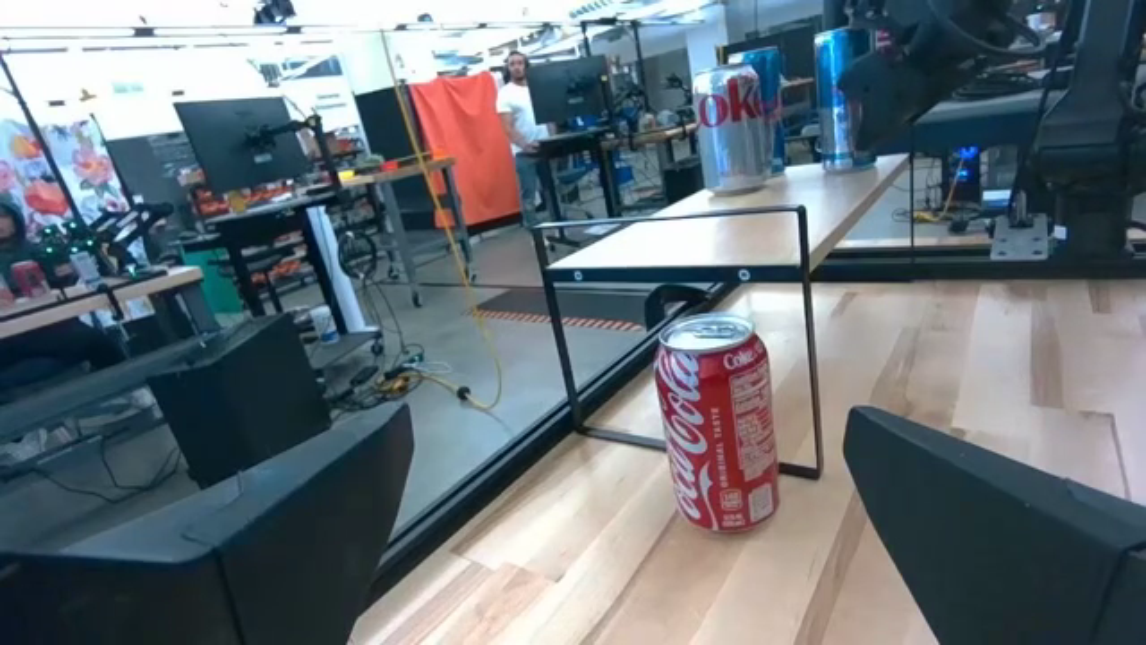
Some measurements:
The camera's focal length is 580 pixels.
**Quick one: is the red Coca-Cola can at (713,375) under 30 mm wide? Yes or no?**
no

**Please estimate the real-world length of the red Coca-Cola can at (713,375), taking its longest visible dimension. I need it in mm. A rough figure will do.**
129

**How far would I have to move to get from the red Coca-Cola can at (713,375) to the cola can at (735,140) in a straight line? I need it in mm. A rough figure will do.**
349

**The cola can at (735,140) or the red Coca-Cola can at (713,375), farther from camera?**
cola can

